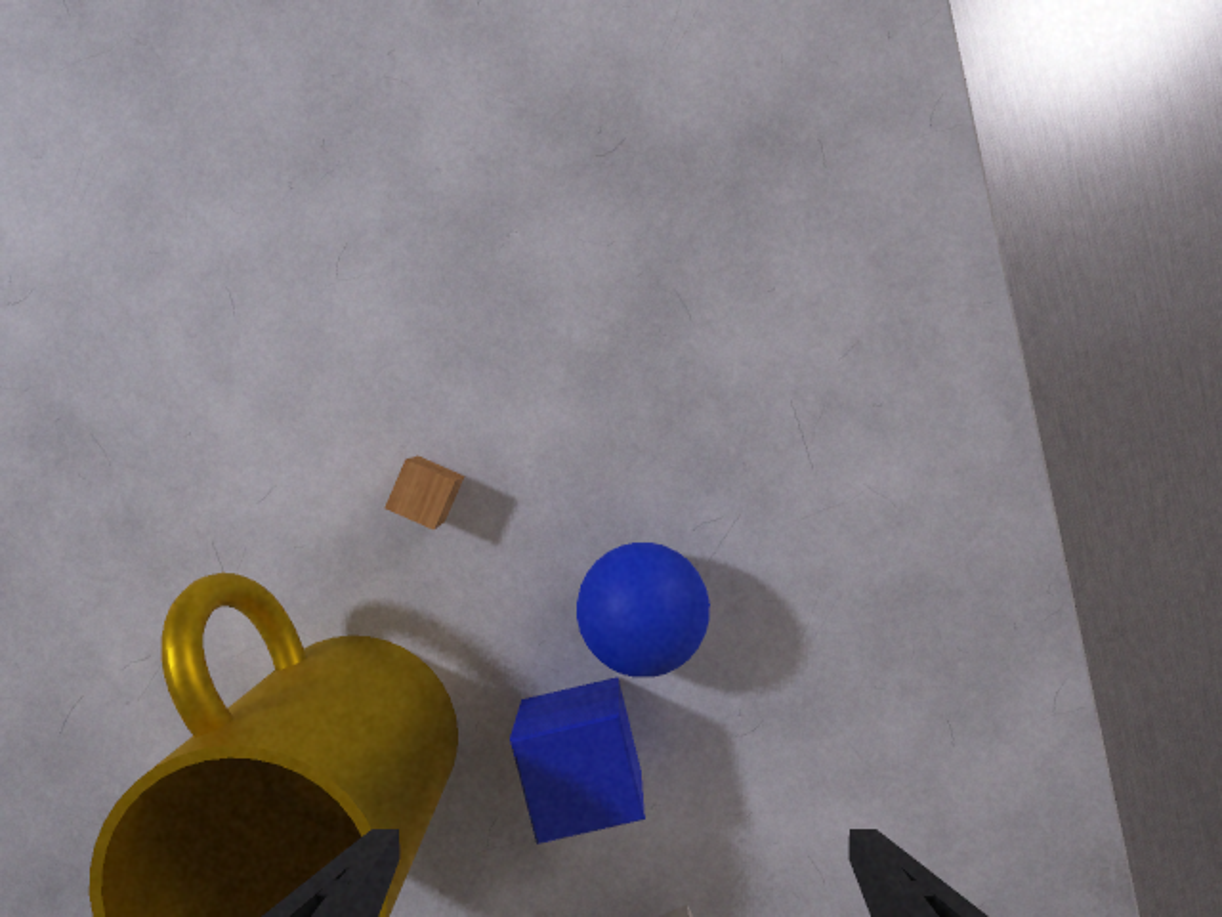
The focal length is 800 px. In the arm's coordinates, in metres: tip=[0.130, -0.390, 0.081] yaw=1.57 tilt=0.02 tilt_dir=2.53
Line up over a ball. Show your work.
Ball: at (642, 610)
Where the gripper would land: (616, 623)
Offset right in the image ≈ 0.007 m
Offset up in the image ≈ 0.004 m
Image right, in the arm's axes = (cos(yaw), sin(yaw)) = (cos(1.57), sin(1.57)) = (0.001, 1.000)
Image up, in the arm's axes = (-sin(yaw), cos(yaw)) = (-1.000, 0.001)
Move = offset right × image right + offset up × image up = 0.007 × (0.001, 1.000) + 0.004 × (-1.000, 0.001) = (-0.004, 0.007) m
Target = tip + move = (0.130, -0.390) + (-0.004, 0.007) = (0.126, -0.383) m
Length of the move = √((-0.004)² + 0.007²) = 0.008 m
Lined up before moving (within 0.02 m)? 0.008 < 0.02, so yes
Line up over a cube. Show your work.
Cube: at (424, 491)
Where the gripper would land: (616, 623)
Offset right in the image ≈ -0.062 m
Offset up in the image ≈ 0.038 m
Image right, in the arm's axes = (cos(yaw), sin(yaw)) = (cos(1.57), sin(1.57)) = (0.001, 1.000)
Image up, in the arm's axes = (-sin(yaw), cos(yaw)) = (-1.000, 0.001)
Move = offset right × image right + offset up × image up = -0.062 × (0.001, 1.000) + 0.038 × (-1.000, 0.001) = (-0.038, -0.062) m
Target = tip + move = (0.130, -0.390) + (-0.038, -0.062) = (0.092, -0.452) m
Length of the move = √((-0.038)² + (-0.062)²) = 0.073 m
Lined up before moving (within 0.02 m)? 0.073 ≥ 0.02, so no
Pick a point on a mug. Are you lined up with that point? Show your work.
Mug: at (268, 812)
Where the gripper would land: (616, 623)
Offset right in the image ≈ -0.118 m
Offset up in the image ≈ -0.071 m
Image right, in the arm's axes = (cos(yaw), sin(yaw)) = (cos(1.57), sin(1.57)) = (0.001, 1.000)
Image up, in the arm's axes = (-sin(yaw), cos(yaw)) = (-1.000, 0.001)
Move = offset right × image right + offset up × image up = -0.118 × (0.001, 1.000) + (-0.071) × (-1.000, 0.001) = (0.071, -0.118) m
Target = tip + move = (0.130, -0.390) + (0.071, -0.118) = (0.201, -0.508) m
Length of the move = √(0.071² + (-0.118)²) = 0.138 m
Lined up (within 0.02 m)? 0.138 ≥ 0.02, so no
